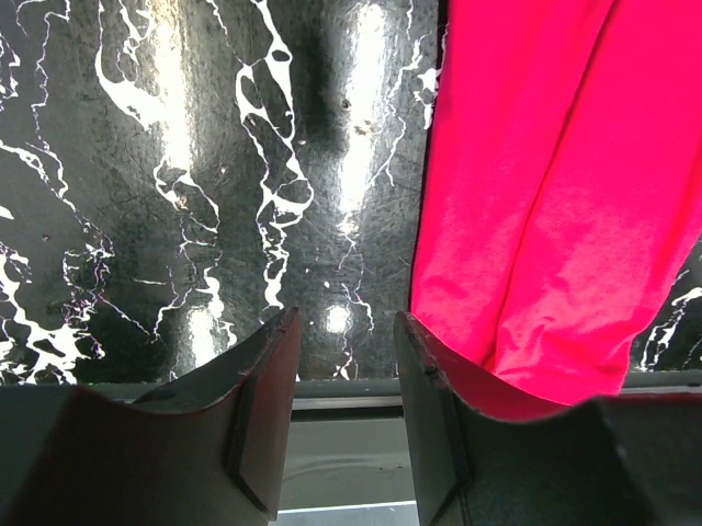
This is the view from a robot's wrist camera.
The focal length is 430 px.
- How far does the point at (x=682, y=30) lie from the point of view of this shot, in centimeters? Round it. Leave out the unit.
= 18
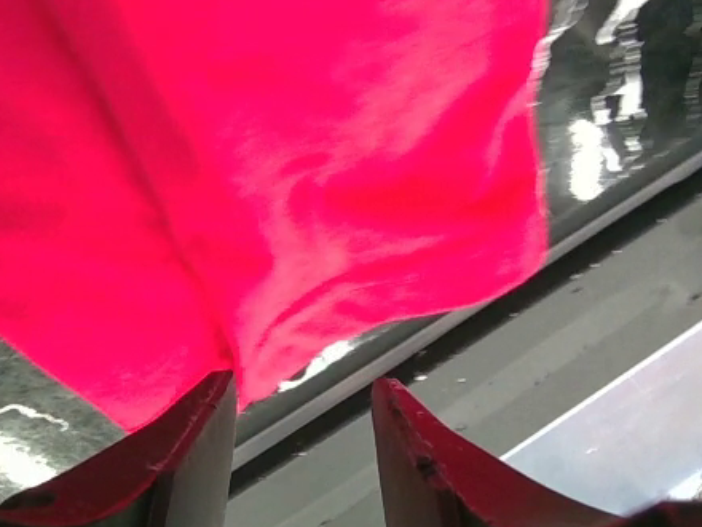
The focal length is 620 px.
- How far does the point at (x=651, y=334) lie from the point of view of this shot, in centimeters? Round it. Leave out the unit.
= 36
